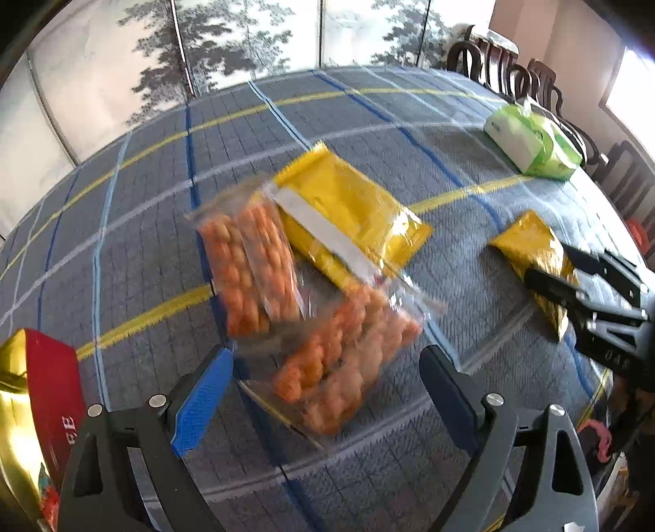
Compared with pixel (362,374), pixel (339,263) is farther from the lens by 3.3 cm.
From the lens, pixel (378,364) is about 10.5 cm away.
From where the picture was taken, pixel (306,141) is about 20.6 cm away.
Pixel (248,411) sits 10.7 cm from the camera.
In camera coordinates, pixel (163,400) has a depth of 6.4 cm.
